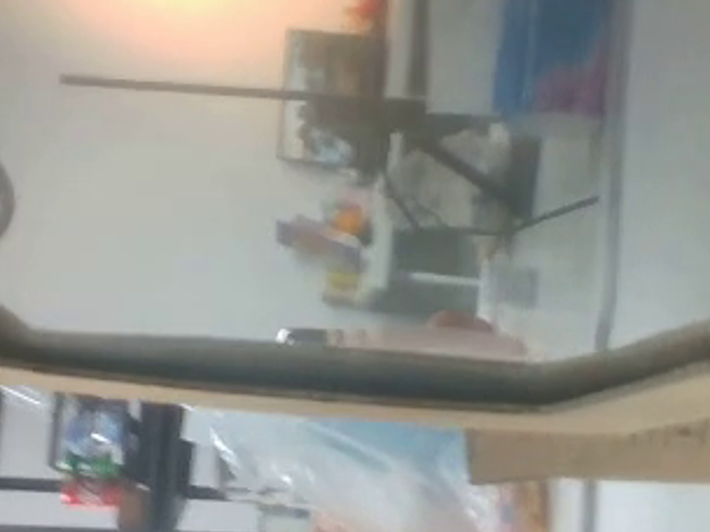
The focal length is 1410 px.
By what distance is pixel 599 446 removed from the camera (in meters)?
0.576

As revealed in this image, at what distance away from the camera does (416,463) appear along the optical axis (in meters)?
1.208

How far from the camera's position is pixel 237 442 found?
115.9cm

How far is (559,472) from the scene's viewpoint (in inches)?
22.95

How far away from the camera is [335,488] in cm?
118.7

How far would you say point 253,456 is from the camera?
1.165 m
